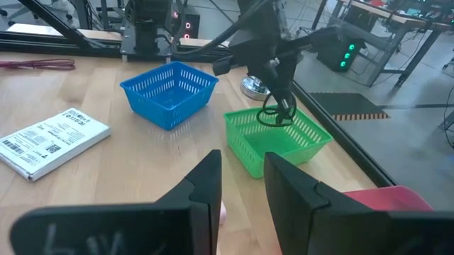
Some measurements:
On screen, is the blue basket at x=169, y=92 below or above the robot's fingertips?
above
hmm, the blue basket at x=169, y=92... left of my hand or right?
left
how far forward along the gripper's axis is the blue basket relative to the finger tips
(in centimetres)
39.3
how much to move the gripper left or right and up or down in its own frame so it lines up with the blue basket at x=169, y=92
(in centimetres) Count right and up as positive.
(-13.7, -5.1)
